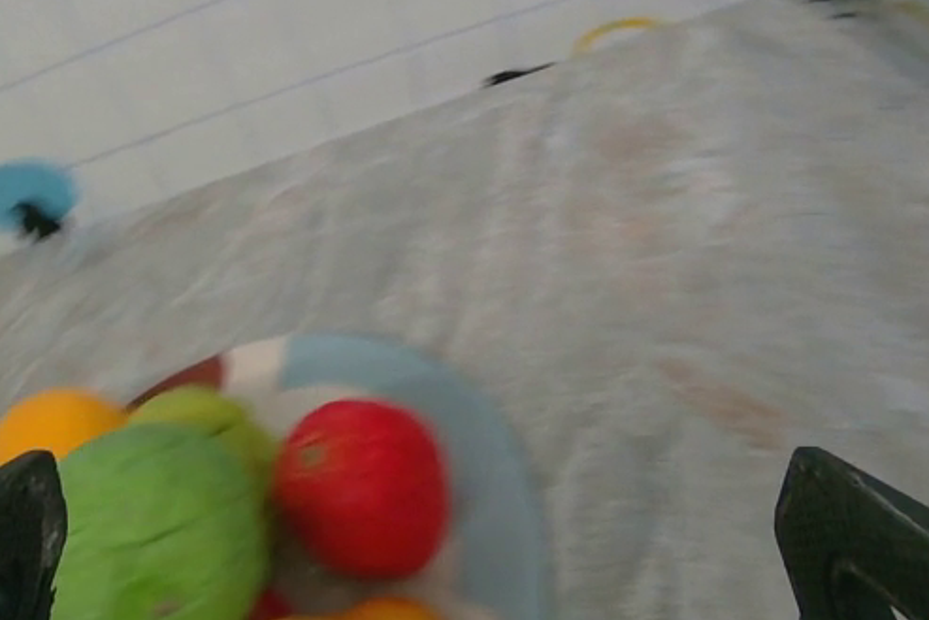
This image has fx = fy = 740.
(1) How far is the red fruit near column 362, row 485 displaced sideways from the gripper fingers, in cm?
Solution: 1.8 cm left.
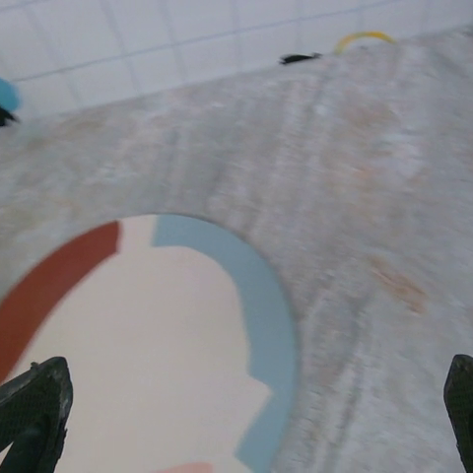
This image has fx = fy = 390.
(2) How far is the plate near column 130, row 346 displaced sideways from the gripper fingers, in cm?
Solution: 9.4 cm left.
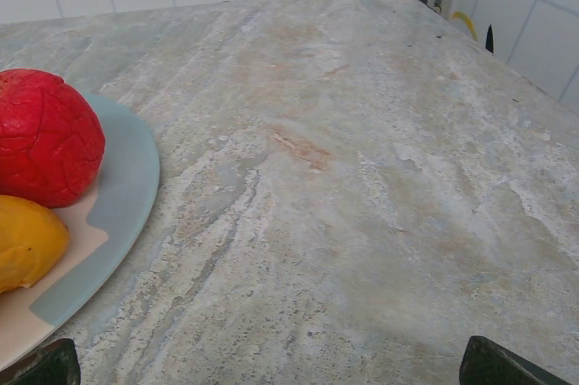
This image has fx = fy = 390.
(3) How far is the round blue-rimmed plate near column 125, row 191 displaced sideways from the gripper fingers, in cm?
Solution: 7.5 cm left.
